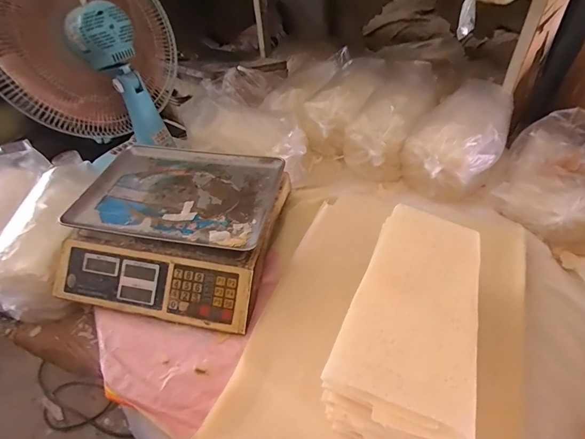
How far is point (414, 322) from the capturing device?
1.156ft

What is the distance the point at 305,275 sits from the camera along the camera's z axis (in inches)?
22.92

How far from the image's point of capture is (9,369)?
1.068 m

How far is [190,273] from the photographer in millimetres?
545

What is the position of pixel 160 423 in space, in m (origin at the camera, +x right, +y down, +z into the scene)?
(-0.171, 0.265, 0.451)

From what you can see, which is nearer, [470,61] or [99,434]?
[99,434]

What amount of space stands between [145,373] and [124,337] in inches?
2.99

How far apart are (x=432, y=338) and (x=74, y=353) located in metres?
0.601

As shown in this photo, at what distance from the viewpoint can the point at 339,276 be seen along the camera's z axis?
1.933 feet

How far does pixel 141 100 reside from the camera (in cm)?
82.3

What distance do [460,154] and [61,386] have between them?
1.242 m

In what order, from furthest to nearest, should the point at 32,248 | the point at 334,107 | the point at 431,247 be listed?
the point at 334,107
the point at 32,248
the point at 431,247

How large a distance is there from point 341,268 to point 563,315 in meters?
0.323

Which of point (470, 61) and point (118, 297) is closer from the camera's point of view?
point (118, 297)

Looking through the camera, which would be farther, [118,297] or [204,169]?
[204,169]

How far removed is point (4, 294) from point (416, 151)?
771mm

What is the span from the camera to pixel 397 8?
1813mm

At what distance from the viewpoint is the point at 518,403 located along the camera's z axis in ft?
1.280

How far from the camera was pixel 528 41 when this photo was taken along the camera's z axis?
709mm

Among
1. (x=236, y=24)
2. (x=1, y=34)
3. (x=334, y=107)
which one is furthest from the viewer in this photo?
(x=236, y=24)

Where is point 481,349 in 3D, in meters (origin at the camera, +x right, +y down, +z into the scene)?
(0.233, 0.160, 0.427)

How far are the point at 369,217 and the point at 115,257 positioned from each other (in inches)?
18.12

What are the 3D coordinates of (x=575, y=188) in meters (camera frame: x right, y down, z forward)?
(0.467, -0.051, 0.571)
